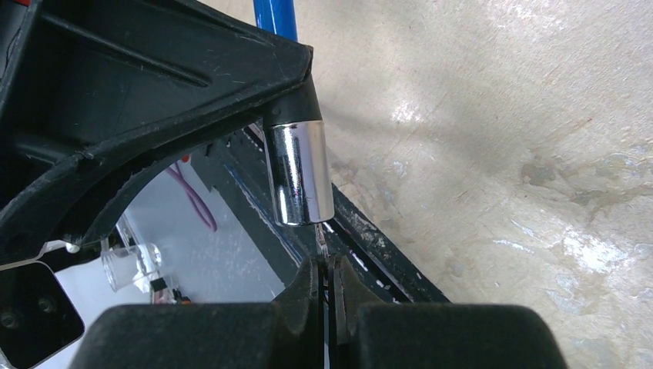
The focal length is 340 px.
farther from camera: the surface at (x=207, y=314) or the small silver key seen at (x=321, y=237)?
The small silver key seen at (x=321, y=237).
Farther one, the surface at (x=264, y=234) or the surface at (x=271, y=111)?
The surface at (x=264, y=234).
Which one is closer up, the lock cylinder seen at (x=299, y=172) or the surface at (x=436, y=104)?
The lock cylinder seen at (x=299, y=172).
